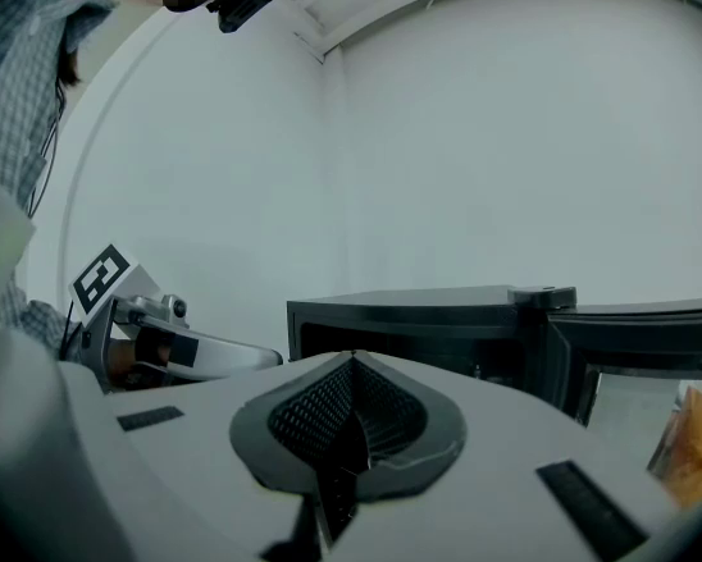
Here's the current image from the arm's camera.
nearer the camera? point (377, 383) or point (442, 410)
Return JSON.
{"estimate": "point (442, 410)"}

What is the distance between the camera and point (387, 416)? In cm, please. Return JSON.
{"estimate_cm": 8.0}

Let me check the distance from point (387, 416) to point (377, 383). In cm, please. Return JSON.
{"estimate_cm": 1.6}

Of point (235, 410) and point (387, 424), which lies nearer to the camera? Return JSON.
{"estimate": "point (235, 410)"}

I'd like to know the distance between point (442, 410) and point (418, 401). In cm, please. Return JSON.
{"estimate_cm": 1.0}

